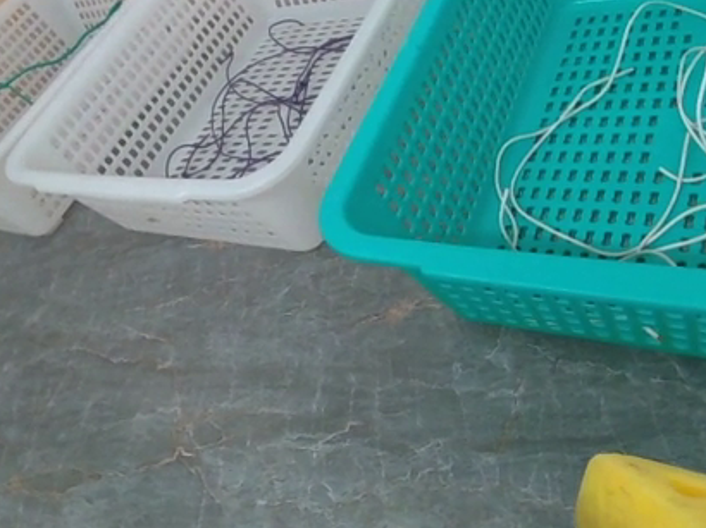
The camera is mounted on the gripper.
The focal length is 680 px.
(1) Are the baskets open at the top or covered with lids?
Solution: They are open at the top.
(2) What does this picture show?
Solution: It shows plastic baskets holding loose cords on a grey, stone-patterned surface, with part of another object in the bottom right corner.
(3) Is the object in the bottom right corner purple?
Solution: Yellow
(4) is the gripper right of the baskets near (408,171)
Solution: no
